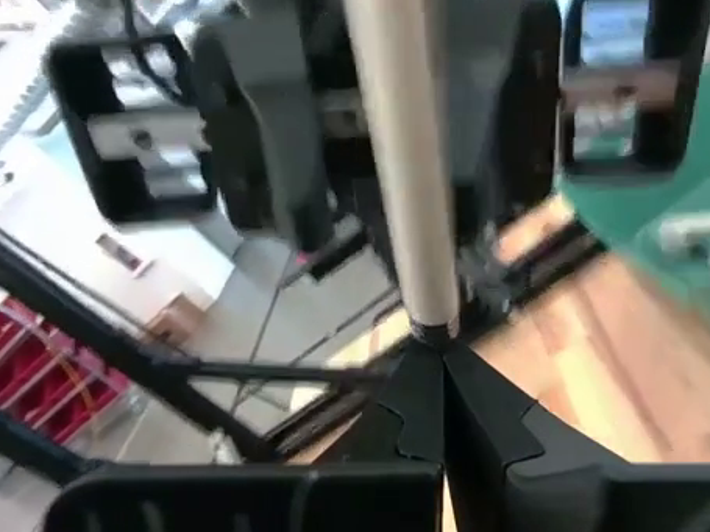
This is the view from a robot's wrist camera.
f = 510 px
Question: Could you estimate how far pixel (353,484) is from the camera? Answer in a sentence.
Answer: The depth is 35 millimetres.

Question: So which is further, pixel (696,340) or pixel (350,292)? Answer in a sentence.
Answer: Pixel (350,292) is farther.

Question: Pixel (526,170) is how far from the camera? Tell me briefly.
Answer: Close to 142 millimetres.

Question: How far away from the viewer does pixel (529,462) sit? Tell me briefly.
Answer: Estimated at 57 millimetres.

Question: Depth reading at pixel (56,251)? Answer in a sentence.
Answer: I'd estimate 5093 millimetres.

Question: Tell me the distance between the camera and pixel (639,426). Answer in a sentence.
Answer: Pixel (639,426) sits about 381 millimetres away.

